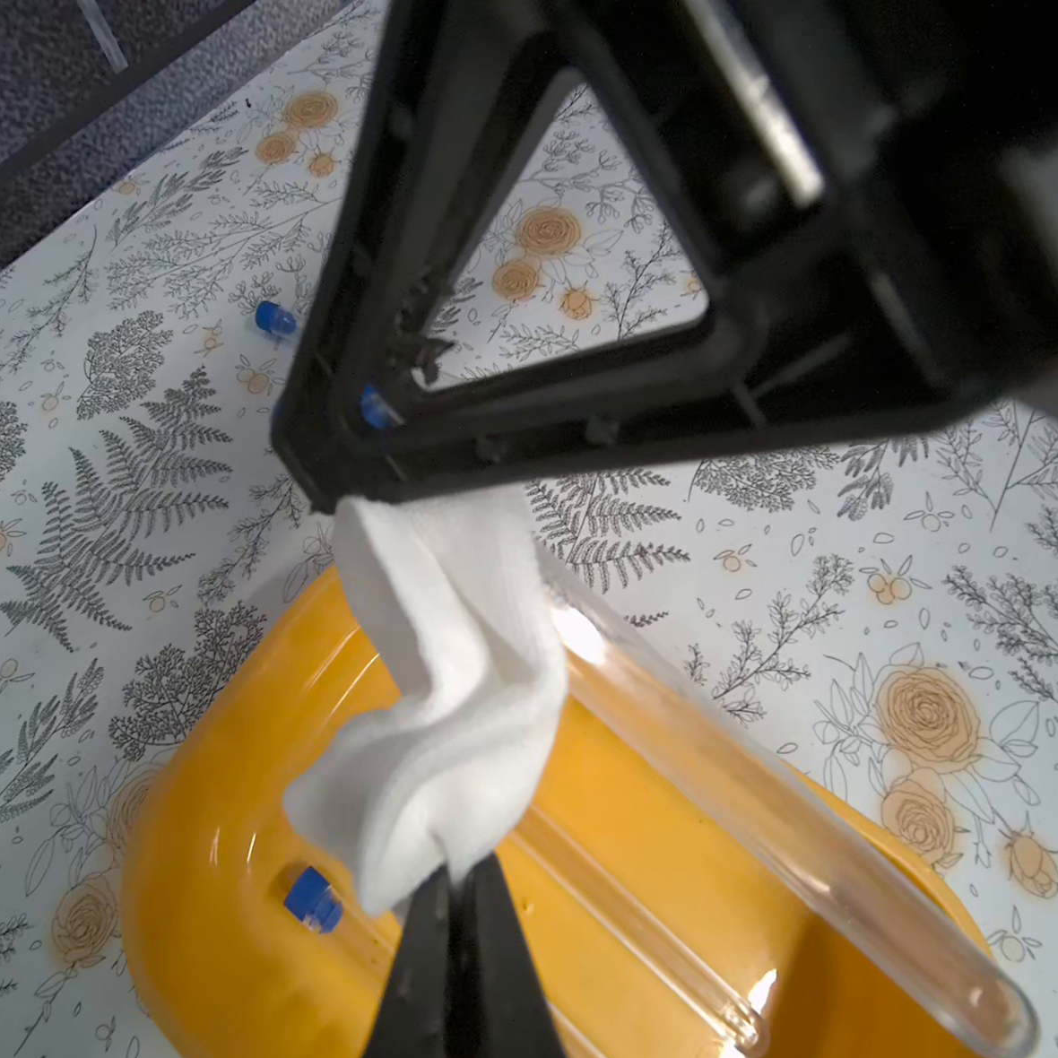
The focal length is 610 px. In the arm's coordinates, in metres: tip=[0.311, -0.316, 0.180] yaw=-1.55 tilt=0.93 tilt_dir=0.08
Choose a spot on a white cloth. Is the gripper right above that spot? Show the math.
White cloth: pixel (449, 688)
Going straight down, the gripper lands at: (486, 865)
Error right in the image ≈ 0.001 m
Error up in the image ≈ 0.025 m
Image right, in the arm's axes = (cos(yaw), sin(yaw)) = (cos(-1.55), sin(-1.55)) = (0.021, -1.000)
Image up, in the arm's axes = (-sin(yaw), cos(yaw)) = (1.000, 0.021)
Move = error right × image right + error up × image up = 0.001 × (0.021, -1.000) + 0.025 × (1.000, 0.021) = (0.025, 0.000) m
Goal = tip + move = (0.311, -0.316) + (0.025, 0.000) = (0.336, -0.316) m
Length of the move = √(0.025² + 0.000²) = 0.025 m
Lined up (within 0.02 m)? 0.025 ≥ 0.02, so no
